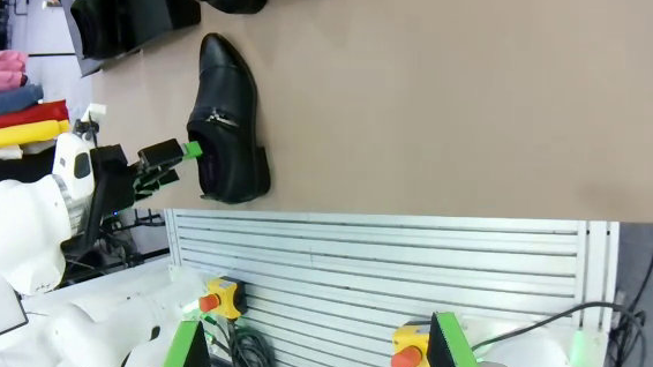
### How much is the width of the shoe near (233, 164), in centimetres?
9.9

